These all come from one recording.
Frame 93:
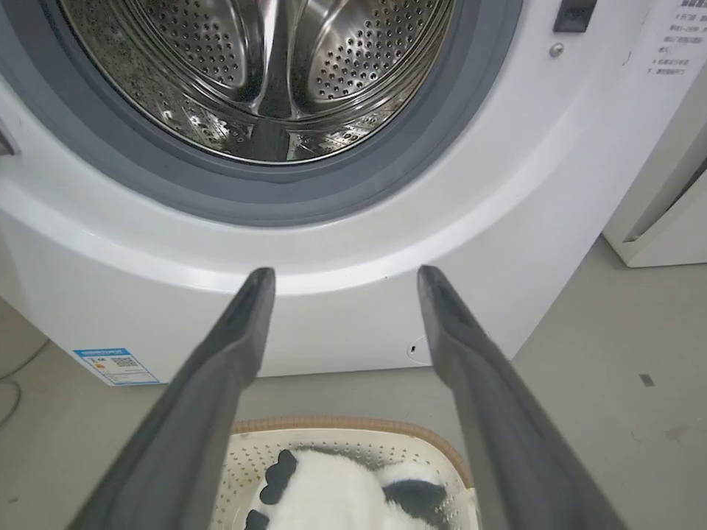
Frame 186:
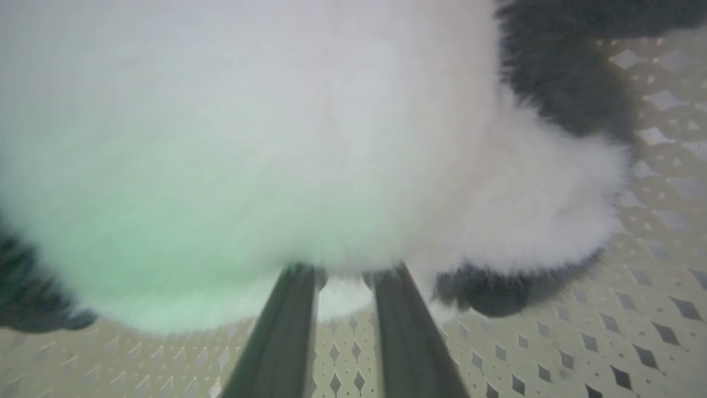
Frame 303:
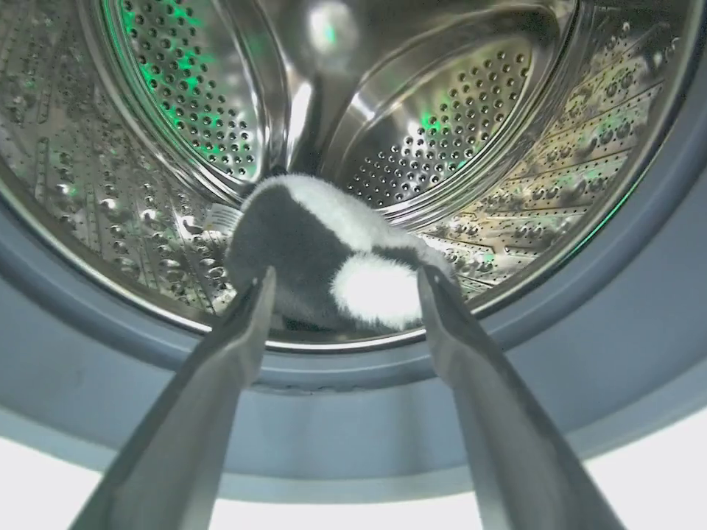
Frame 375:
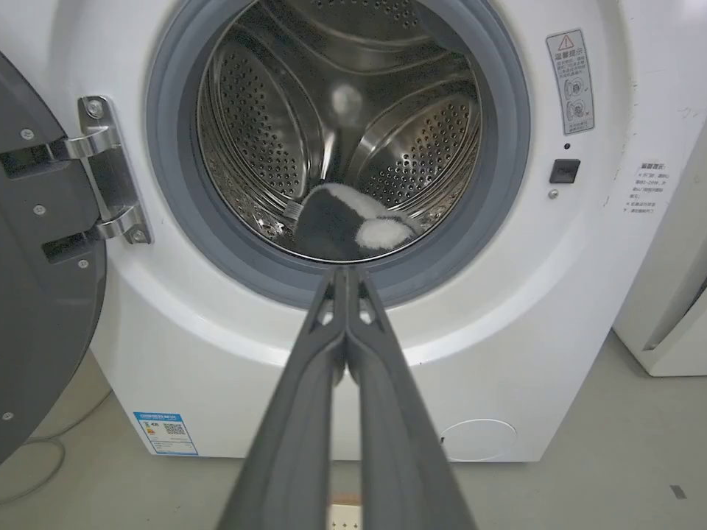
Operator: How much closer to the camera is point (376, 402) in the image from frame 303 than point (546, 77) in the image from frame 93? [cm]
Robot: 5.3 cm.
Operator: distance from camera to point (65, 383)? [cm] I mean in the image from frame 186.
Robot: 12.7 cm.
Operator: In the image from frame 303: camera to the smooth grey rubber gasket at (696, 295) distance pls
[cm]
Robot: 10.9 cm.
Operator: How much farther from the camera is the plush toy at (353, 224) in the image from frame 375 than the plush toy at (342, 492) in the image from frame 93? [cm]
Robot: 14.4 cm.
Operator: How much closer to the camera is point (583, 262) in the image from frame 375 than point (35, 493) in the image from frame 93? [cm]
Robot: 11.7 cm.
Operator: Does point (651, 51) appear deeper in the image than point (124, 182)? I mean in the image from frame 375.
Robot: No.
